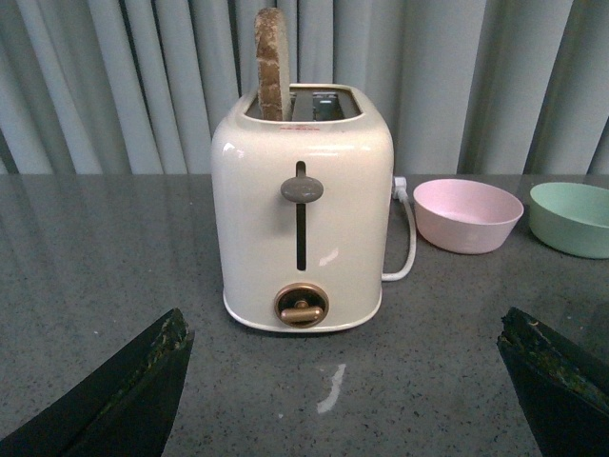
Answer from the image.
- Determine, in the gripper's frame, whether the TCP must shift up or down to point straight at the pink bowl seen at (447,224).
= down
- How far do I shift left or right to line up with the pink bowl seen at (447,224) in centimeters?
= right by 14.0
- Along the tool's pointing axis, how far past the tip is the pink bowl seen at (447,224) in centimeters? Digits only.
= 26.8
